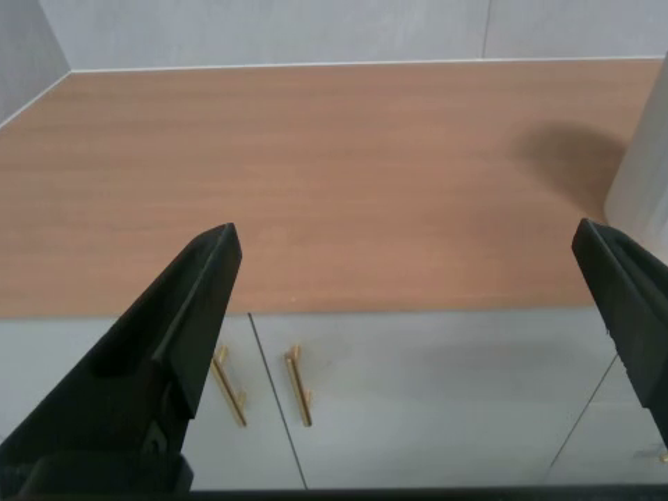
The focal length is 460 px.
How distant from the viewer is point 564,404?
0.571 metres

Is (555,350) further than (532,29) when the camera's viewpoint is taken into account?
No

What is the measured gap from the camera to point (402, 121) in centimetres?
65.9

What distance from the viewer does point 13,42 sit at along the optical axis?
785 mm

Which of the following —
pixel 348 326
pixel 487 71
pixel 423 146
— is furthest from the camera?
pixel 487 71

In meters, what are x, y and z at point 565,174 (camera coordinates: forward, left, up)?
(0.535, -0.284, 0.094)

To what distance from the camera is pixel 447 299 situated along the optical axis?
41.4 cm

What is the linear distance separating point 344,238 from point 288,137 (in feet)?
0.766

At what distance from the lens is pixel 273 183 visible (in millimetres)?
572

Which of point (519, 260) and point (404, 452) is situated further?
point (404, 452)

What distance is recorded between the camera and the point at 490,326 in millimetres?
427

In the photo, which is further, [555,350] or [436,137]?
[436,137]

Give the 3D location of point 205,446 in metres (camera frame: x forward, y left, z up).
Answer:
(0.712, 0.196, -0.299)

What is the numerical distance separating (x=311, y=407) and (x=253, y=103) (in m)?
0.467

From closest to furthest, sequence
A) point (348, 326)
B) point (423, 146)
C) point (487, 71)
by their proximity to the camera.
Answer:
point (348, 326)
point (423, 146)
point (487, 71)

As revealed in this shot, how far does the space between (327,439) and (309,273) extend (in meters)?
0.347

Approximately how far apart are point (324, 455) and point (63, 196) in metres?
0.537

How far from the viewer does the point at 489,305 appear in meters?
0.405

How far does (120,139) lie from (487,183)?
51.8 centimetres

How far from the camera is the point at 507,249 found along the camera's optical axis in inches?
17.80

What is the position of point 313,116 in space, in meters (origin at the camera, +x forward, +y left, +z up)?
(0.693, 0.029, 0.203)

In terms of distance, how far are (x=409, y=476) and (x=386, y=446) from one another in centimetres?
19.1

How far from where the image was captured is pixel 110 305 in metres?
0.450
